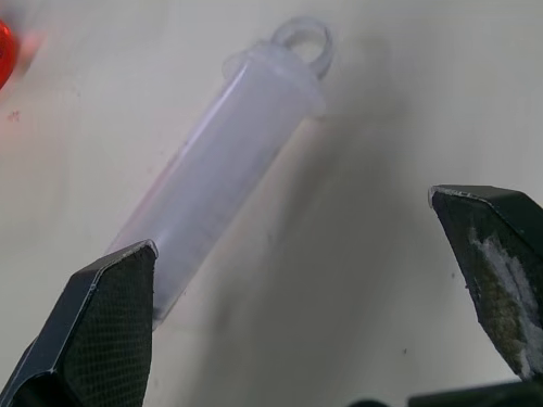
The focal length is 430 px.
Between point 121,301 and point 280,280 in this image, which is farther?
point 280,280

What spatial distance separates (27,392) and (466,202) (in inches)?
3.20

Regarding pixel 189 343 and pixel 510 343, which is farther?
pixel 189 343

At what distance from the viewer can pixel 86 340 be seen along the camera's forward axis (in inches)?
2.54

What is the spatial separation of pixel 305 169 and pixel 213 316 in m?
0.072

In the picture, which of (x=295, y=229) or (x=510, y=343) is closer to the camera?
(x=510, y=343)

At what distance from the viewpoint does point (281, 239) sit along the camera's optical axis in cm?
17.6

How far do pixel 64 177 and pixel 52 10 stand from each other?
13.1 centimetres

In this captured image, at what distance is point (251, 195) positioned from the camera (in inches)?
7.25

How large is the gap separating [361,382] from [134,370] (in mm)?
98

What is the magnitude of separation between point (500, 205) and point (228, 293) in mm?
118

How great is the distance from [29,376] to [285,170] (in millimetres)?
140

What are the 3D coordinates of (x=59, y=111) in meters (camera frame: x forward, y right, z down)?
(0.239, -0.121, -0.053)

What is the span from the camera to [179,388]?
0.529ft

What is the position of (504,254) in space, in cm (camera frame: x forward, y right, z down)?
(7.4, 3.9, 0.9)

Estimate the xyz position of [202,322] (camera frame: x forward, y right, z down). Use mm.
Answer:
(170, -28, 48)

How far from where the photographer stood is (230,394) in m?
0.158

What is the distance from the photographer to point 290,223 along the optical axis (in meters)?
0.178

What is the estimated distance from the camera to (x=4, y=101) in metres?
0.250

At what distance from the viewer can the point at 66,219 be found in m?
0.206

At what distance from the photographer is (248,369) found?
16.0cm
